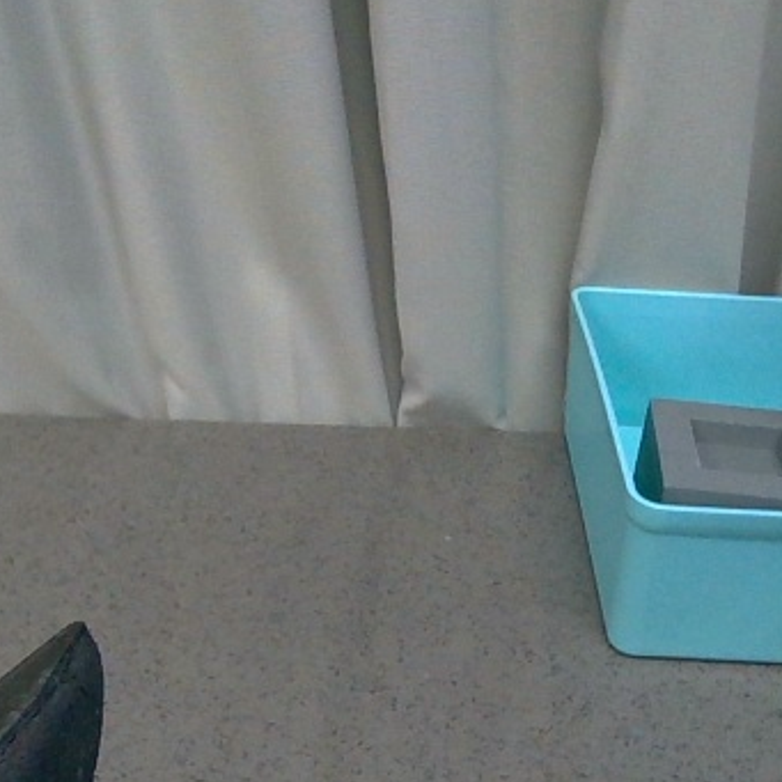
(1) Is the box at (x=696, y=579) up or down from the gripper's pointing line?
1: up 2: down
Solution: 2
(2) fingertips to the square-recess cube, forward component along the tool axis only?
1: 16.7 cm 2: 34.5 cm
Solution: 2
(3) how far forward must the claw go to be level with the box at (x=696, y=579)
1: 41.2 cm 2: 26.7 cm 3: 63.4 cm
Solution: 2
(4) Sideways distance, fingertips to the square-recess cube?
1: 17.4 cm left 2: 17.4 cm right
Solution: 2
